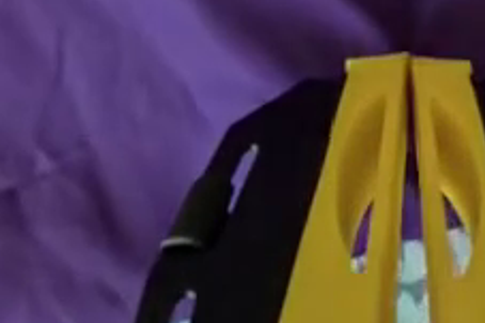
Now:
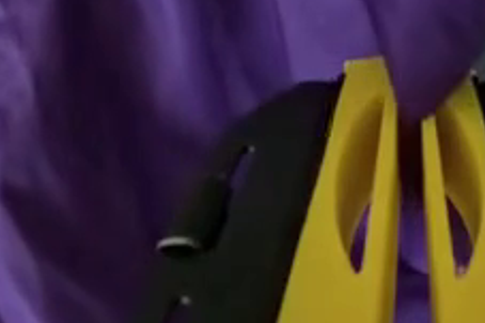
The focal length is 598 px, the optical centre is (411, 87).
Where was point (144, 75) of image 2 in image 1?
out of view
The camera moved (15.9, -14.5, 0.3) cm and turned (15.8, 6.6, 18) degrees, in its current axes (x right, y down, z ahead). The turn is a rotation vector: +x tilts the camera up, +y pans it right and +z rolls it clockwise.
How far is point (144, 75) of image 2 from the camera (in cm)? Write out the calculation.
In image 1: out of view, so can't triangulate
Depth by eye ≈ 32.1 cm
